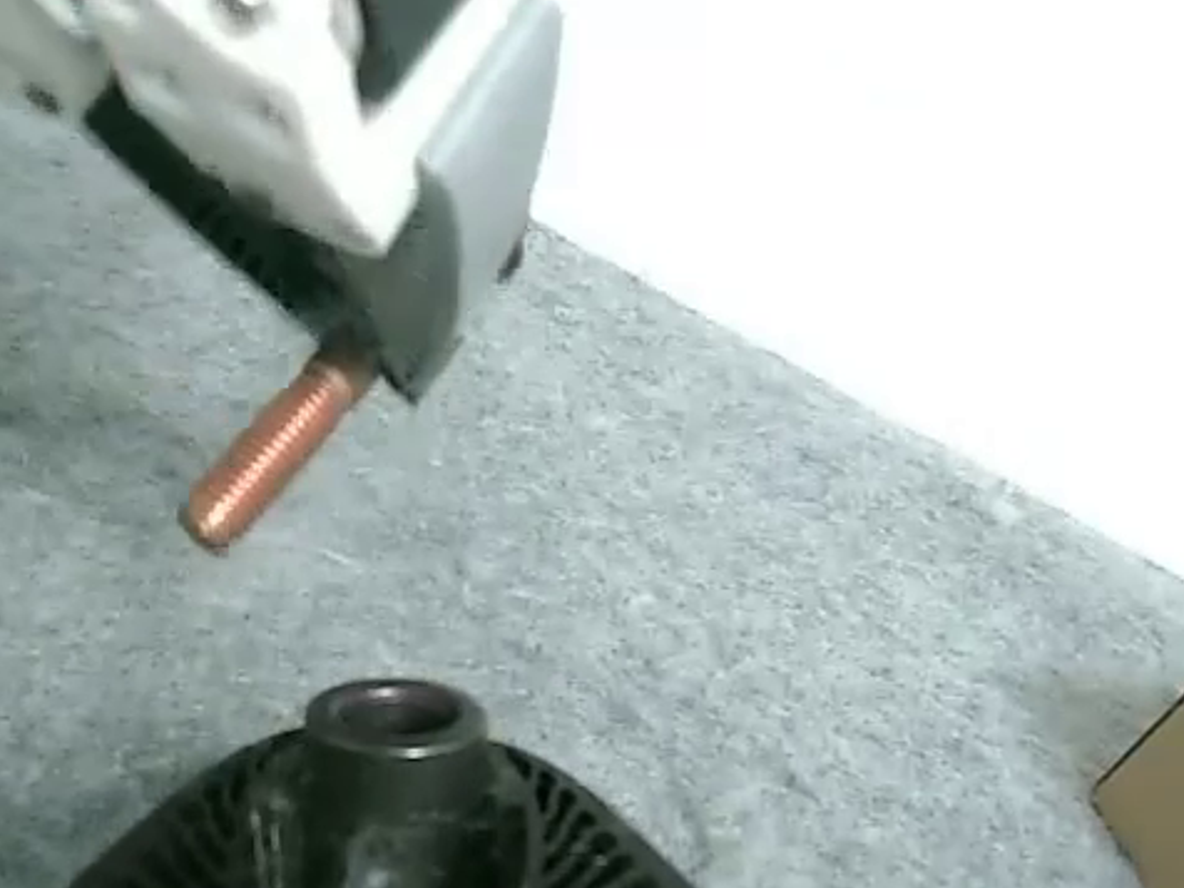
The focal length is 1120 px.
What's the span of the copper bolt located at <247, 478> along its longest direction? 3.7 centimetres
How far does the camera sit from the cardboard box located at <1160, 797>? 25.8 centimetres
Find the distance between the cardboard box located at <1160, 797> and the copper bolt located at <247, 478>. 22.7 centimetres
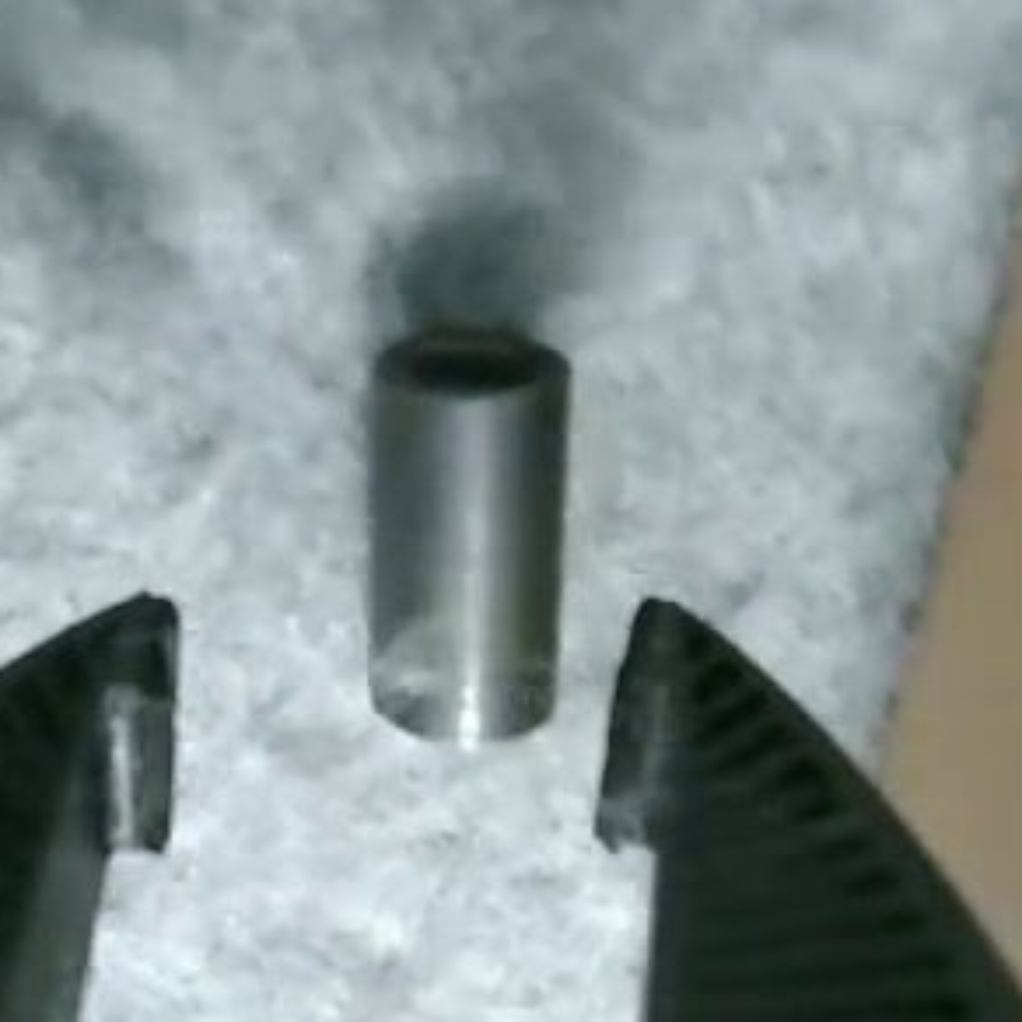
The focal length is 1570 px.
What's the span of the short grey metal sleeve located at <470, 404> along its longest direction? 3.8 centimetres
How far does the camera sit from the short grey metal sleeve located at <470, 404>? 13.4 centimetres
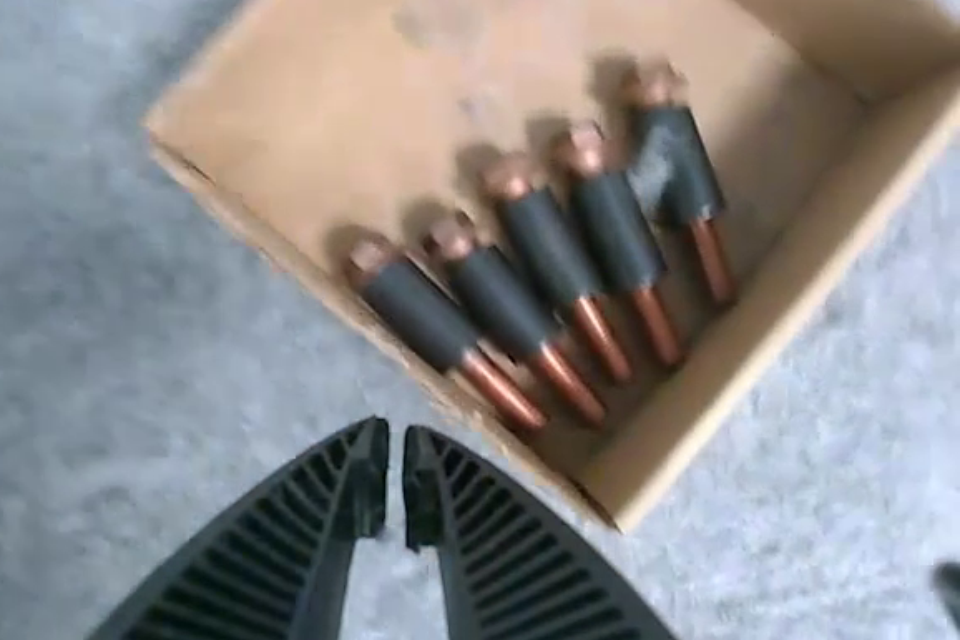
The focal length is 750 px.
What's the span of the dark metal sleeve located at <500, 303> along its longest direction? 3.4 centimetres
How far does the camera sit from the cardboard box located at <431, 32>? 24.3 centimetres
